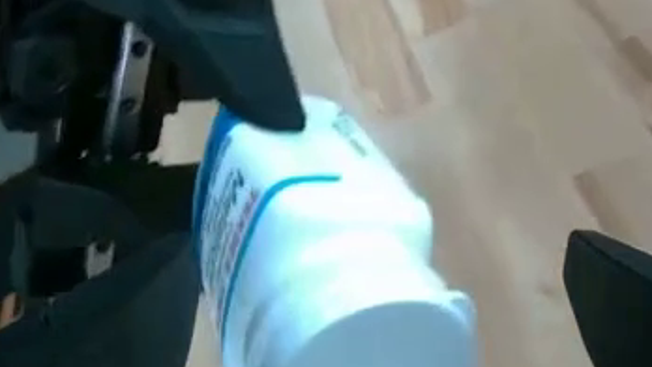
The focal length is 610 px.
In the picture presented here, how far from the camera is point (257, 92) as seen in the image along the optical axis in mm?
143

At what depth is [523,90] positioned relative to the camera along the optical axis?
0.33 meters

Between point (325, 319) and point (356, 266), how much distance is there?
0.01 meters

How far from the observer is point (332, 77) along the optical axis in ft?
1.30

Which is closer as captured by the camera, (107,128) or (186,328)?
(186,328)

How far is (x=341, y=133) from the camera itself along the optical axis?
0.15 metres

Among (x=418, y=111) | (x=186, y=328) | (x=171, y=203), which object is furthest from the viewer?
(x=418, y=111)

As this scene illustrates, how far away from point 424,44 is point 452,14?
2.7 centimetres

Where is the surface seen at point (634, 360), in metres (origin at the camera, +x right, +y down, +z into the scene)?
(0.045, 0.026, 0.088)

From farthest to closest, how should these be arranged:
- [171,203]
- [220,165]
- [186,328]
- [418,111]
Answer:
[418,111] → [171,203] → [220,165] → [186,328]

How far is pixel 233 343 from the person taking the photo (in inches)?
4.76

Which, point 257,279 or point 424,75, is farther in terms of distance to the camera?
point 424,75

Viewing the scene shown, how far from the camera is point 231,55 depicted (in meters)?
0.15

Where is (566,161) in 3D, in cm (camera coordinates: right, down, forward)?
(12.1, -1.1, 30.4)

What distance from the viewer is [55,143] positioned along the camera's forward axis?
0.20 m

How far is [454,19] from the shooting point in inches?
14.94

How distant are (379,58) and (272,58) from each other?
245 millimetres

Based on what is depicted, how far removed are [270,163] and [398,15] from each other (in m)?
0.30

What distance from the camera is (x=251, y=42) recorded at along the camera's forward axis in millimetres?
155

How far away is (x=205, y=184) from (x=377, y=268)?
0.173 ft

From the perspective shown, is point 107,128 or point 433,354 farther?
point 107,128

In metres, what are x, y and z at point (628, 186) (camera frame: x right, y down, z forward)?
(0.143, 0.001, 0.286)

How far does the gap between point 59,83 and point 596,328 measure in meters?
0.17
